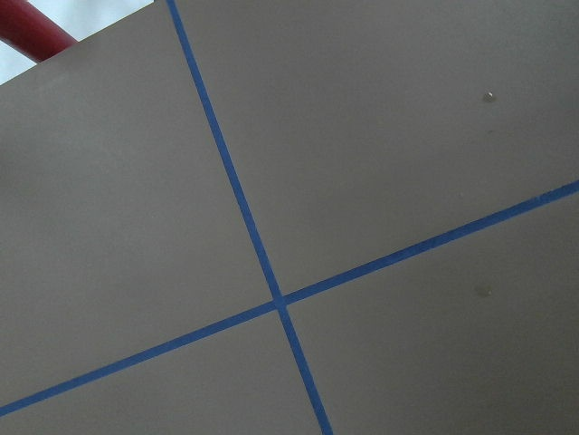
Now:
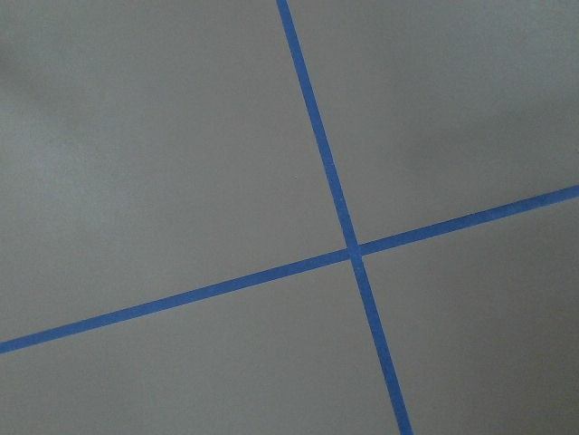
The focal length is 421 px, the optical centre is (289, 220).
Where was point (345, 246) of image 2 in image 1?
[271, 299]
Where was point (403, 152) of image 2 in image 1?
[312, 213]
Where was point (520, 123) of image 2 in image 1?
[408, 176]
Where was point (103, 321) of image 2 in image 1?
[86, 379]
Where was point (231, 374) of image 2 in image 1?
[189, 416]
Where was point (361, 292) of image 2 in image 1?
[288, 337]
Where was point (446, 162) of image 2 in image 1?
[348, 217]
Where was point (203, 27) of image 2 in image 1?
[143, 124]
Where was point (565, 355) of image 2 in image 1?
[464, 377]
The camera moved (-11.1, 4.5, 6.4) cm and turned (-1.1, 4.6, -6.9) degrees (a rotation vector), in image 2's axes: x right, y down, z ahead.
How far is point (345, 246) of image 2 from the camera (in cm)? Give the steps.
Match in image 1: (271, 299)
Lens distortion: small
With the camera's turn undone = (271, 299) rotated by (1.1, -4.6, 6.9) degrees = (228, 286)
Parallax in x = 228 − 345 = -117 px
Pixels from centre = 228 − 289 = -61 px
Depth = (focal length × move right − pixels from centre × move ahead) ÷ parallax = (421 × (-11.1) − (-61) × 6.4) ÷ (-117) = (-4673.1 − (-390.4)) ÷ (-117) = -4282.7 ÷ (-117) = 36.6 cm
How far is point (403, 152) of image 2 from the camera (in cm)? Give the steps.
Match in image 1: (312, 213)
Lens distortion: small
With the camera's turn undone = (312, 213) rotated by (1.1, -4.6, 6.9) degrees = (279, 206)
Parallax in x = 279 − 403 = -124 px
Pixels from centre = 279 − 289 = -10 px
Depth = (focal length × move right − pixels from centre × move ahead) ÷ parallax = (421 × (-11.1) − (-10) × 6.4) ÷ (-124) = (-4673.1 − (-64)) ÷ (-124) = -4609.1 ÷ (-124) = 37.2 cm
